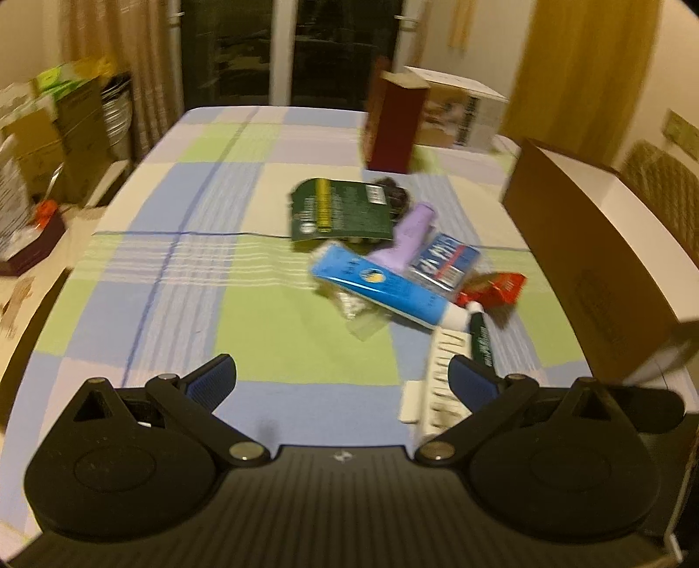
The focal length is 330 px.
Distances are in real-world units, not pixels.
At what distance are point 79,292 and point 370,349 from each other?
1.005 feet

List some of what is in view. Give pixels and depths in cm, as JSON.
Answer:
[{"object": "dark green tube", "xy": [481, 341], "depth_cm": 26.8}, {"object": "red sachet", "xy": [498, 286], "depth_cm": 27.9}, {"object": "lilac bottle", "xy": [413, 236], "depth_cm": 35.2}, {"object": "blue tube", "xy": [385, 291], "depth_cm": 27.7}, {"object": "blue tissue pack", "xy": [444, 260], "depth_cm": 31.1}, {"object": "green packet", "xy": [341, 210], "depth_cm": 35.0}]

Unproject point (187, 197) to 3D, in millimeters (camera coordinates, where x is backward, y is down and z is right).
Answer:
(-388, -108, -206)

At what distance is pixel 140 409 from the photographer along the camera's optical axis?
3.07 inches

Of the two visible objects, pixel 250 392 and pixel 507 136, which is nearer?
pixel 250 392

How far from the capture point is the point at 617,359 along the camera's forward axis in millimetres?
224

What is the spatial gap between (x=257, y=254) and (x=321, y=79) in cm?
170.0

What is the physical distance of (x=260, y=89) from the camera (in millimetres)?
1572

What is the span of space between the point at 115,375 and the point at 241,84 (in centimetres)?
181.5

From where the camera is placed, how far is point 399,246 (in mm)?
346

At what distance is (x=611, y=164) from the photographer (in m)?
0.79

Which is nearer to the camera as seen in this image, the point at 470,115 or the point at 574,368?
the point at 574,368

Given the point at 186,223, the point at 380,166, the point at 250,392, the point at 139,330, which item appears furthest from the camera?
the point at 380,166

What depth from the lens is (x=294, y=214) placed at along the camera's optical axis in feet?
1.13

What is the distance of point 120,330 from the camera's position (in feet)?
0.80

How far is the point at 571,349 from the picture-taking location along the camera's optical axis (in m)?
0.28

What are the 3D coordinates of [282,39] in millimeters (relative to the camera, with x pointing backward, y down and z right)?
(-1285, -1198, -306)

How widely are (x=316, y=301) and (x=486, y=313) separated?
0.559 feet
